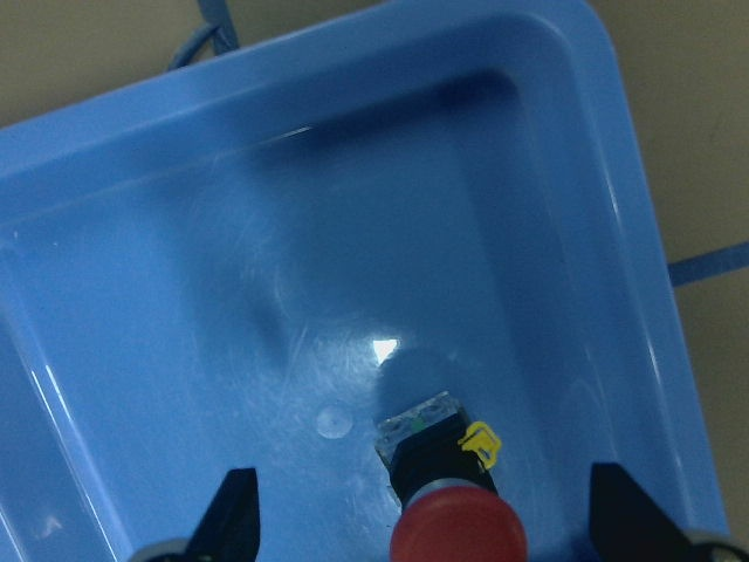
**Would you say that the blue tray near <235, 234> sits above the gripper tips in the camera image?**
yes

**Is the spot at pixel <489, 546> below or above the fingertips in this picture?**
below

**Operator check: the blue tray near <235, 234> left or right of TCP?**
left

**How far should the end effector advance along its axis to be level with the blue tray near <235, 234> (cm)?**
5.2 cm

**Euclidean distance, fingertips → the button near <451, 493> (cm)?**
1.4 cm

